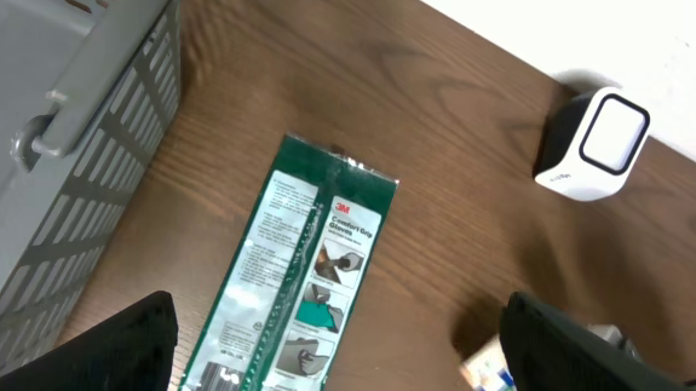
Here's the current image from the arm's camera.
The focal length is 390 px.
From the fingertips, how would one move along the gripper's axes to arrive at the grey basket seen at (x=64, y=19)?
a) 0.262 m to the right, 0.041 m up and 0.328 m forward
b) 0.262 m to the right, 0.041 m down and 0.328 m forward
c) 0.262 m to the left, 0.041 m up and 0.328 m forward
d) 0.262 m to the left, 0.041 m down and 0.328 m forward
Answer: c
Is the fingertip distance to the green packet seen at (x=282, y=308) shorter than 0.6 m?
a) Yes
b) No
Answer: a
